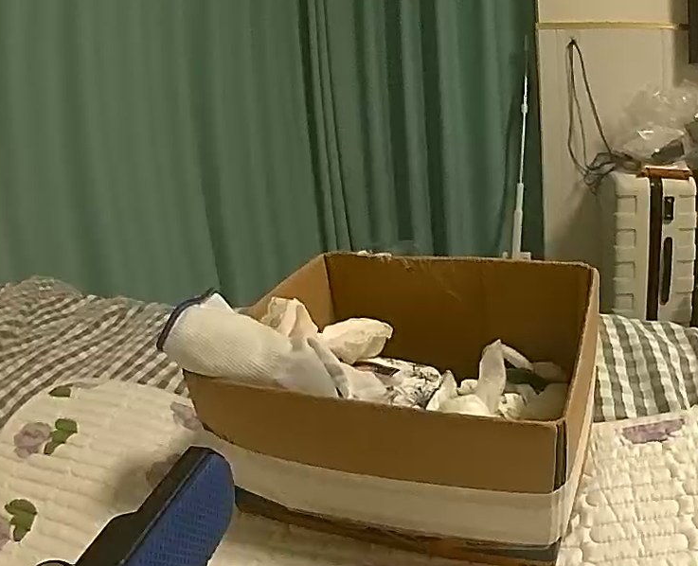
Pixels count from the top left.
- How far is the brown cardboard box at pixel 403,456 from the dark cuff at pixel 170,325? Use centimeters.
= 14
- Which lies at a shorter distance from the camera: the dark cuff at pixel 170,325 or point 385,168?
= dark cuff at pixel 170,325
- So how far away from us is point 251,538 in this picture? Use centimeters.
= 35
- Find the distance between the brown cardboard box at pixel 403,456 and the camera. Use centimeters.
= 28
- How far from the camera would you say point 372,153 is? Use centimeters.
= 229
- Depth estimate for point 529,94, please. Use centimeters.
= 201
